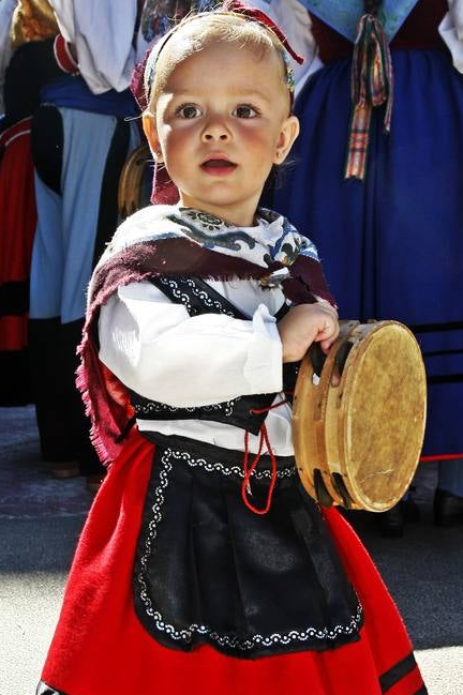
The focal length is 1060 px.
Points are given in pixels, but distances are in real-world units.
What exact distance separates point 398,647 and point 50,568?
4.96 ft

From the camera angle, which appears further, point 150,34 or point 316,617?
point 150,34

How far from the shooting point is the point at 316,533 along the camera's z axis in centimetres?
163

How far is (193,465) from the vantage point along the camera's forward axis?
5.26 feet

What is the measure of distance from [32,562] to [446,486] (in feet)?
4.19

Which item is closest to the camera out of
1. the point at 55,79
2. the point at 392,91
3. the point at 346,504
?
the point at 346,504

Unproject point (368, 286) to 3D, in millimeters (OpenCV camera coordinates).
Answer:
(393, -175, 3064)

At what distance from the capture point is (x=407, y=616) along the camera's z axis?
251cm

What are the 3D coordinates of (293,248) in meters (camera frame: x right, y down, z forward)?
(0.10, -0.16, 1.71)

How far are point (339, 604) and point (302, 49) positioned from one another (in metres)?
2.08

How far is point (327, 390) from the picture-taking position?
1.49 meters

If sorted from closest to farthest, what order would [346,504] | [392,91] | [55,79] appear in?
[346,504] < [392,91] < [55,79]

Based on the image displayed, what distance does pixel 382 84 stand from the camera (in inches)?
117

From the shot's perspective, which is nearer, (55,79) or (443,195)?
(443,195)

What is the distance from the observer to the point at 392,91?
9.88ft

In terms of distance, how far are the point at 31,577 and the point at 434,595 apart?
109 centimetres

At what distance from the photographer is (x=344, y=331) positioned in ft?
5.10

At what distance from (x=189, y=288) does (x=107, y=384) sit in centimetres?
27

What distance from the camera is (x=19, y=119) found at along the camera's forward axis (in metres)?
4.31

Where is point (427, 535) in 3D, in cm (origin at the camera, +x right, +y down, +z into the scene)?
(59, 57, 317)

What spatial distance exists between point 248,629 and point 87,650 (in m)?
0.24

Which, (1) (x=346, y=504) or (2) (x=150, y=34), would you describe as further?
(2) (x=150, y=34)

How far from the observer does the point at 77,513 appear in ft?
11.9
